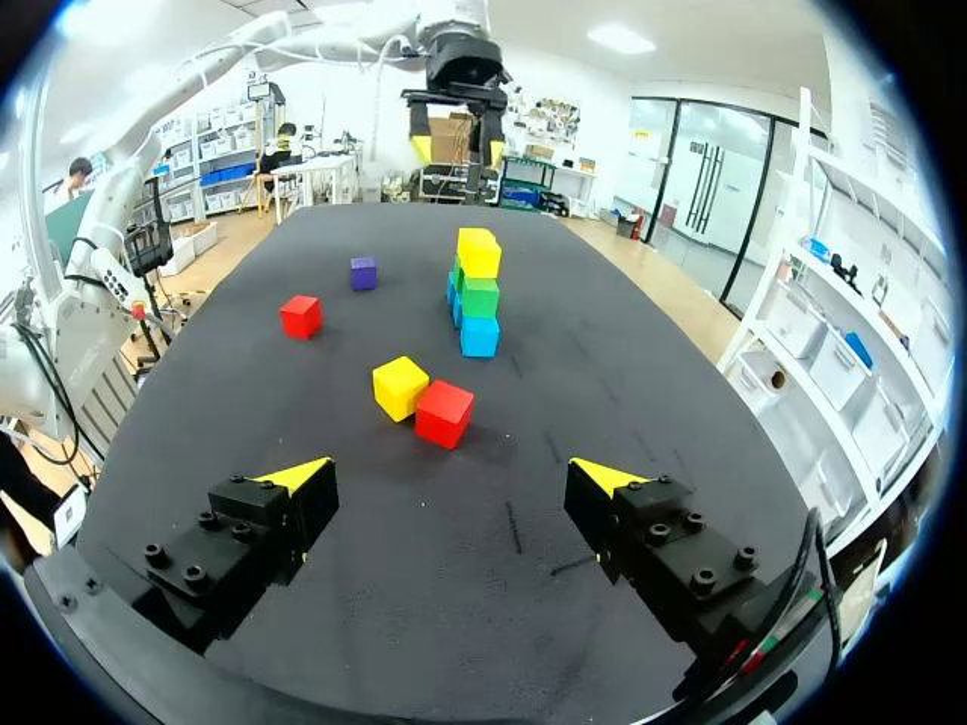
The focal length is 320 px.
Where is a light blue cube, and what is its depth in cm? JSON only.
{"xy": [481, 331], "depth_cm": 28.2}
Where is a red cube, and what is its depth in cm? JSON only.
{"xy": [444, 408], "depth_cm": 20.3}
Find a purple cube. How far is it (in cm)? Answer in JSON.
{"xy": [360, 265], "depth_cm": 35.8}
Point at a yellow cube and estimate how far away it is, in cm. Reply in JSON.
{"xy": [401, 381], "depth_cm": 21.6}
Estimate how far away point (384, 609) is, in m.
0.123
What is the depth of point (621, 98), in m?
3.281
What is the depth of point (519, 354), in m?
0.307
